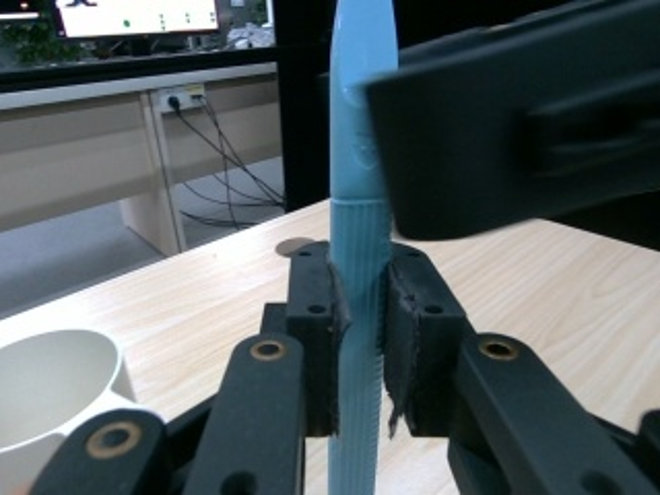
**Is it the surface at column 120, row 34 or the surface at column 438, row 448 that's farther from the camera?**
surface at column 120, row 34

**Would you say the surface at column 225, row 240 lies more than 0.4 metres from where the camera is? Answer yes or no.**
Yes.

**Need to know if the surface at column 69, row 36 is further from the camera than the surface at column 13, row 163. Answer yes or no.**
Yes.

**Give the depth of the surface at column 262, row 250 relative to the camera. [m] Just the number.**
0.49

